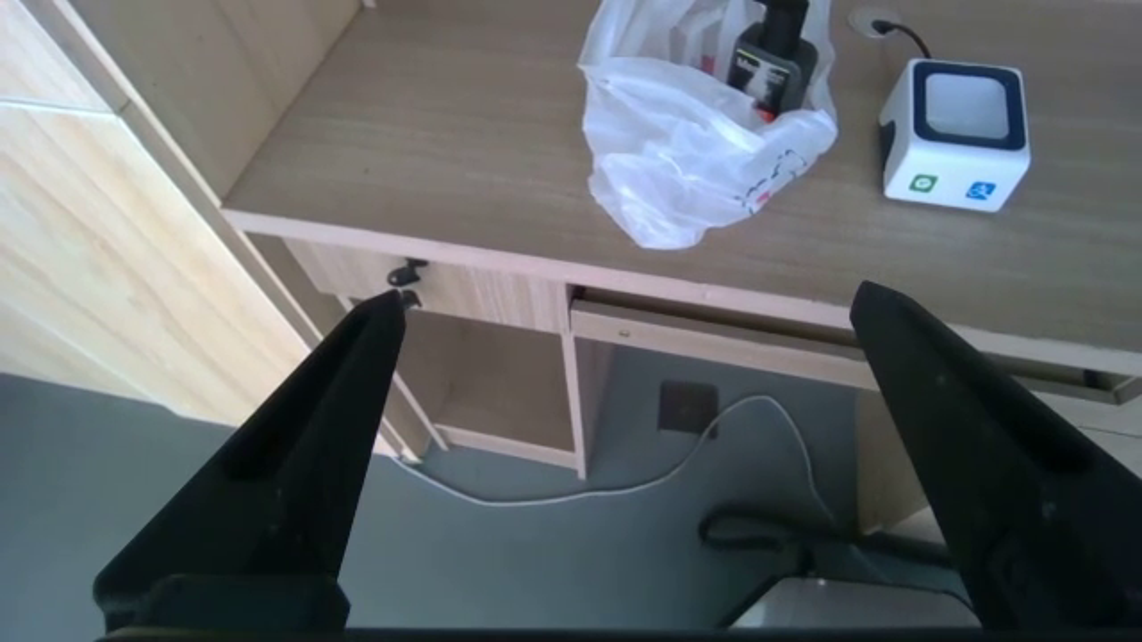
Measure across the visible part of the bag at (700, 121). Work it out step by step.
Physical size: about 19.5 cm
Opposite edges: (583, 127), (834, 116)
Size in the image = sqrt((834 - 583)^2 + (127 - 116)^2) = 251 px
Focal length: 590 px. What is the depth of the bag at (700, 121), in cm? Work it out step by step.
Distance from the camera = focal length * physical size / size in the image = 590 * 19.5 / 251 = 45.8 cm
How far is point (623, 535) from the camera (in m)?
1.072
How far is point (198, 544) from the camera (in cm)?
7.2
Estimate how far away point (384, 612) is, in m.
1.025
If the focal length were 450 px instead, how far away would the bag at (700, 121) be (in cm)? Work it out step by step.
Distance from the camera = focal length * physical size / size in the image = 450 * 19.5 / 251 = 35.0 cm
